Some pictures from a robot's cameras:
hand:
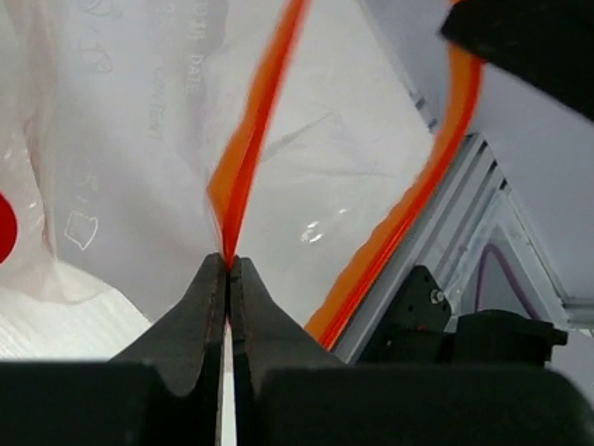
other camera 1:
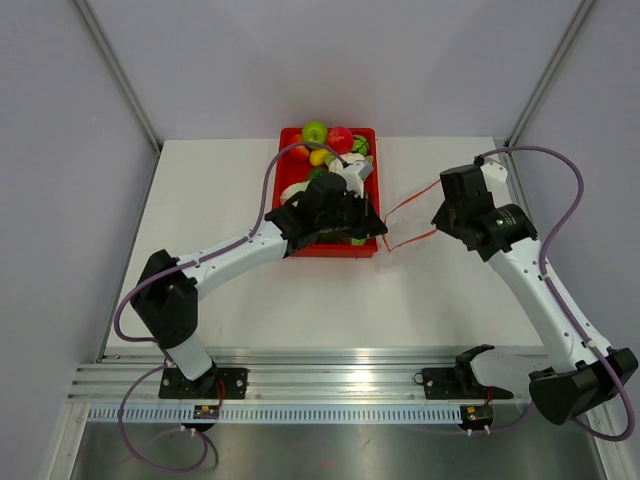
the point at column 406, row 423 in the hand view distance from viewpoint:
33 mm.
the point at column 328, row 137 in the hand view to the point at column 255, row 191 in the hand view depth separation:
66 mm.
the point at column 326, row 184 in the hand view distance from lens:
492 mm.
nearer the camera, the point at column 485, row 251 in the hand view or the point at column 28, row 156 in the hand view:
The point at column 28, row 156 in the hand view.
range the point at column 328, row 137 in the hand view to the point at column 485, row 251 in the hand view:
270 mm.
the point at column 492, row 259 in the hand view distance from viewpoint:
665 mm.
